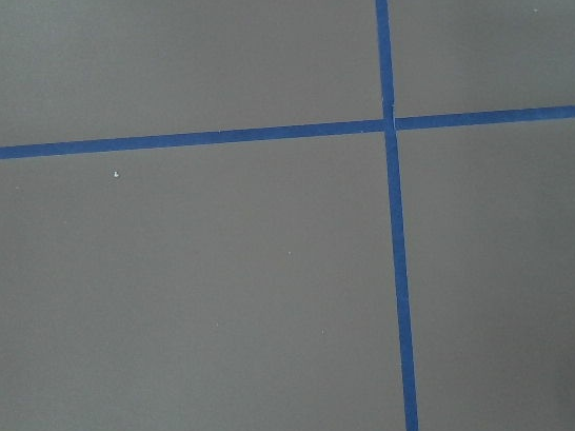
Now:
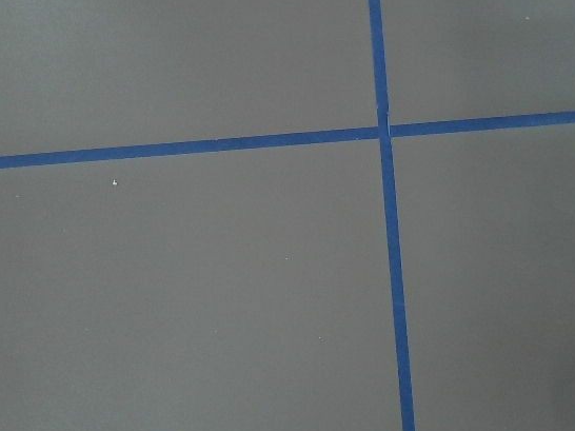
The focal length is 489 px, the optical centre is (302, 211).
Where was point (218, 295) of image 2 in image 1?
[220, 289]
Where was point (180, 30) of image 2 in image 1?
[183, 19]
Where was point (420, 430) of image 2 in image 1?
[424, 426]
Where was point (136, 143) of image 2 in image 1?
[138, 135]
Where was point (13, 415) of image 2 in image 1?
[11, 409]
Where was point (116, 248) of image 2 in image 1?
[117, 240]
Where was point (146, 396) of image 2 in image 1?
[147, 391]
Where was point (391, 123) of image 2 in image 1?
[396, 116]
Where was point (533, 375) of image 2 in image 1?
[538, 372]
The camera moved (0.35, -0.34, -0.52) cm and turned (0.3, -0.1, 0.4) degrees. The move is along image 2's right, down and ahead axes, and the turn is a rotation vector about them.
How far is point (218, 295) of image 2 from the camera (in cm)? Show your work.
Match in image 1: (220, 289)
Lens distortion: small
Without the rotation = (220, 289) rotated by (-0.3, 0.1, -0.4) degrees = (221, 292)
Disparity in x = 221 - 218 = 3 px, too small to triangulate
Depth ≈ 40.1 cm
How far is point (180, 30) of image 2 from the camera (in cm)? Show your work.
Match in image 1: (183, 19)
Lens distortion: small
Without the rotation = (183, 19) rotated by (-0.3, 0.1, -0.4) degrees = (183, 23)
Disparity in y = 23 - 30 = -7 px, too small to triangulate
Depth ≈ 40.4 cm
